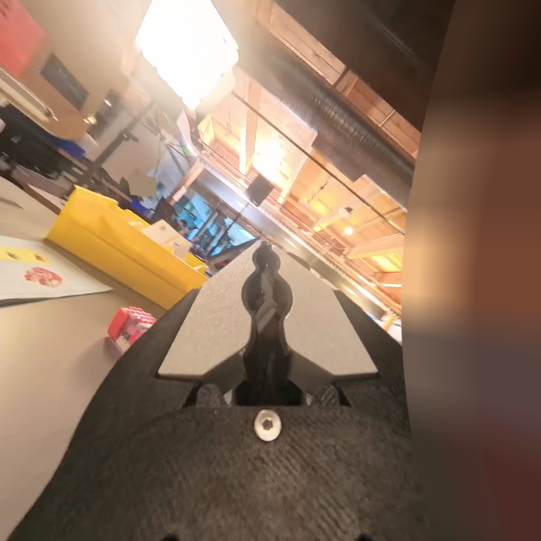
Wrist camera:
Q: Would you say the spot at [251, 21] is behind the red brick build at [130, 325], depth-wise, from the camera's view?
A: yes
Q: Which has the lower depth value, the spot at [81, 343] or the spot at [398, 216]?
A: the spot at [81, 343]
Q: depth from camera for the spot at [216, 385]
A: 6.5 centimetres
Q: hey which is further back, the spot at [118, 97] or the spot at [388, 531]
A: the spot at [118, 97]
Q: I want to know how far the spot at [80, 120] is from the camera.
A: 40.0 centimetres
